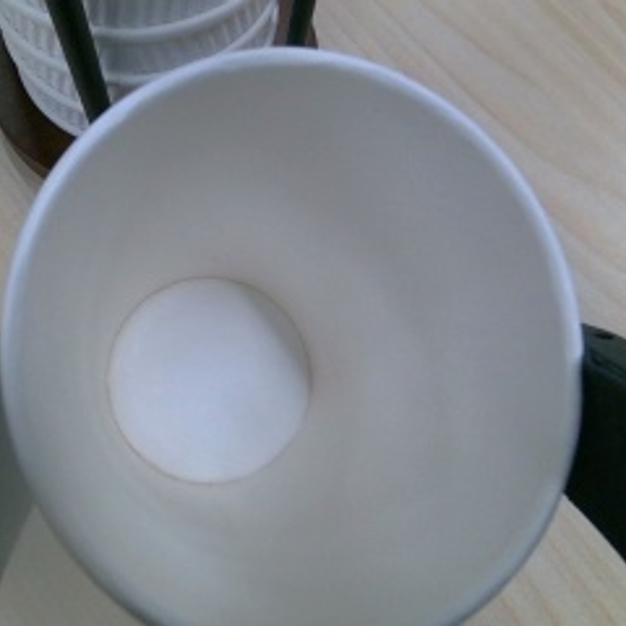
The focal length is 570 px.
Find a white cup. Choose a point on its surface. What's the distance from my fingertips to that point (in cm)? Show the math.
Where the fingertips would meet: at (283, 345), depth ~ 11.2 cm
White cup: at (290, 345), depth ~ 16.0 cm
Ahead = object depth - fingertip depth = 16.0 - 11.2 = 4.8 cm
Right of the fingertips ~ 0.6 cm
Down from the fingertips ~ 0.3 cm
Straight-line distance = sqrt(ahead**2 + right**2 + down**2) = sqrt(4.8**2 + 0.6**2 + 0.3**2) = 4.8 cm
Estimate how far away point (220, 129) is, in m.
0.081
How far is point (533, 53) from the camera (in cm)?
20.4
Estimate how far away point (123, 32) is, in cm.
12.3
